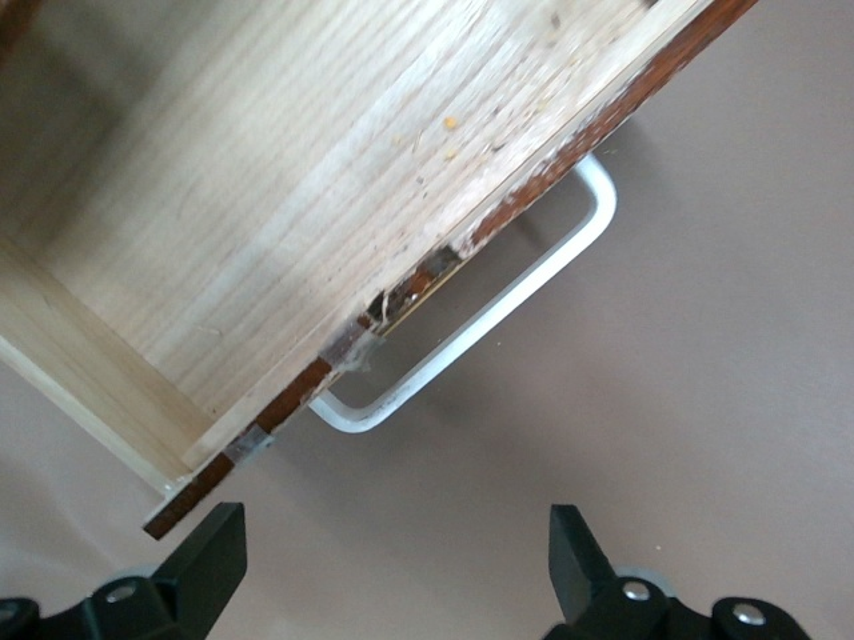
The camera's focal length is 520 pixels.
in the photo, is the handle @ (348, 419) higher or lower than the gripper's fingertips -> higher
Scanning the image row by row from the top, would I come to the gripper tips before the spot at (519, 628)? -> yes
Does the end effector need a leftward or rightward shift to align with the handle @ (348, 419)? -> left
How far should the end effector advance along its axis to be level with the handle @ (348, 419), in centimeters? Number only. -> 9.0
